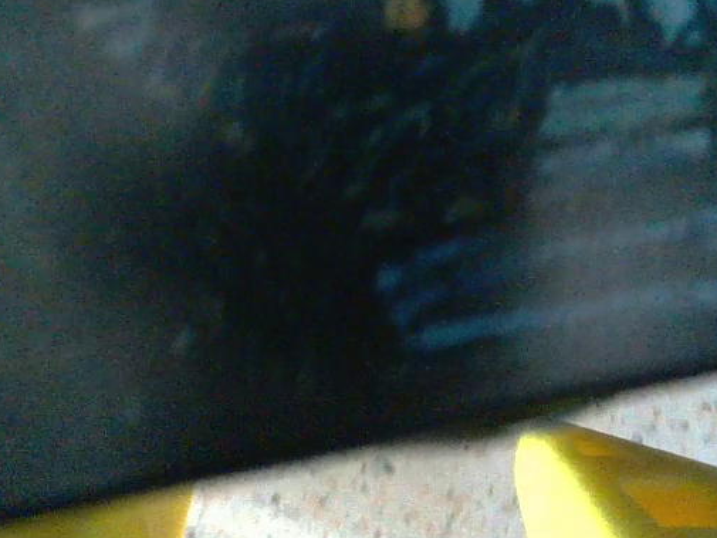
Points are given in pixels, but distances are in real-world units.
1. Compute the norm of the vector from the spot at pixel (464, 533) to the spot at pixel (225, 517). A rough figure will do. Tell me briefly.
Roughly 5 cm in a straight line.
2. Tell me the distance from the viewpoint to the spot at pixel (464, 533). A rough figure will do. Tell me briefly.
About 13 cm from the camera.
3. Check whether the distance from the camera to the spot at pixel (712, 507) is below 11 cm. Write 1 for yes and 0 for no.
1
